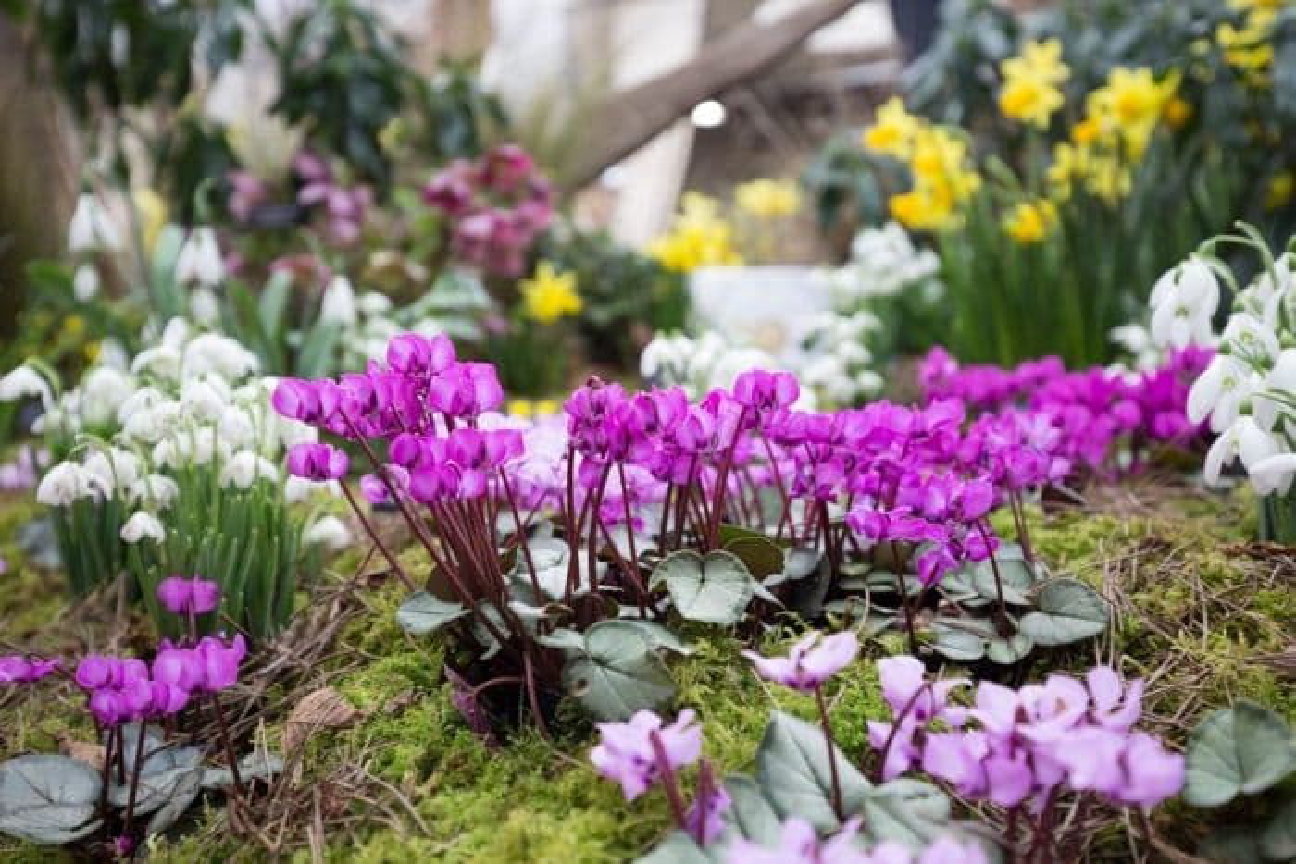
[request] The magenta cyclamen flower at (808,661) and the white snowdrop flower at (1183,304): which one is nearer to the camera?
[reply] the magenta cyclamen flower
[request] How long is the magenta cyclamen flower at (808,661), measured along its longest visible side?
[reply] 2.7 cm
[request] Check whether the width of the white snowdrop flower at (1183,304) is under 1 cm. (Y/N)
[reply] N
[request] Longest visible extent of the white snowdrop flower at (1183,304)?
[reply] 3.3 cm
